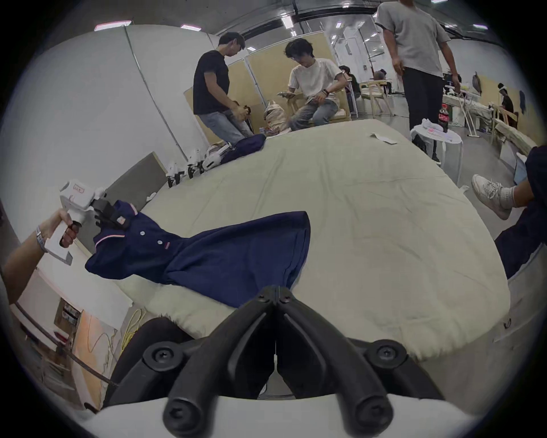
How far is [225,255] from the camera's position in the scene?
0.352 meters

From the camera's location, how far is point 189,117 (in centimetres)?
181.2

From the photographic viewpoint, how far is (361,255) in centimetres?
25.3

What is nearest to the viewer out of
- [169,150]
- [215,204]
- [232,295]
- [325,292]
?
[325,292]

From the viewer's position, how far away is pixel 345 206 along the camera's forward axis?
35.0cm

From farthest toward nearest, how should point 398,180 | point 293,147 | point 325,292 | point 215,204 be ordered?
point 293,147 > point 215,204 > point 398,180 > point 325,292

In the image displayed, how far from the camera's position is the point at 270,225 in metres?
0.360

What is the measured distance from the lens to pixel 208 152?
3.264ft

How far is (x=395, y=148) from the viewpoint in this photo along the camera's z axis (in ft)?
1.518

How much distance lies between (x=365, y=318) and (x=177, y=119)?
249.4 cm

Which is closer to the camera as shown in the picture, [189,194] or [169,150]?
[189,194]

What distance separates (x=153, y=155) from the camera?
4.369 ft

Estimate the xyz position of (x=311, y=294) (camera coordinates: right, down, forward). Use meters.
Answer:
(0.061, 0.121, 0.238)

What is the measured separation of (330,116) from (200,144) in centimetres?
178.6

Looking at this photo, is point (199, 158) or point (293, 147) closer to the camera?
point (293, 147)

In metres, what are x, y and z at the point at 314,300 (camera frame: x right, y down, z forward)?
(0.065, 0.128, 0.229)

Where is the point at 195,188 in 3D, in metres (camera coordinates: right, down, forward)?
(-0.452, -0.178, 0.856)

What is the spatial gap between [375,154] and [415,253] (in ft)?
1.340

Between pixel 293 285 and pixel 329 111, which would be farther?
pixel 329 111

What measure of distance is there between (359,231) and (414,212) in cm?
14.1

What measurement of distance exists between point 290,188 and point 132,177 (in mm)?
1542

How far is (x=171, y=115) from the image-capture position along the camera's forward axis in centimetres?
153.6

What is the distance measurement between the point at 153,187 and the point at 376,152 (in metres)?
1.806
